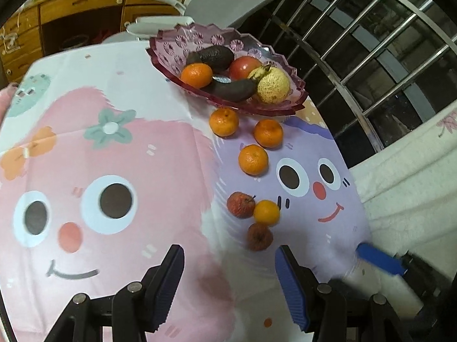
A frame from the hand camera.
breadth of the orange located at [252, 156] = 3.9 centimeters
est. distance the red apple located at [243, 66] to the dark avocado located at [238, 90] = 7.5 centimeters
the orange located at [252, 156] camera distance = 24.5 centimeters
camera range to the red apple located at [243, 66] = 27.7 centimeters
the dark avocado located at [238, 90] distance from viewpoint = 25.1 centimeters
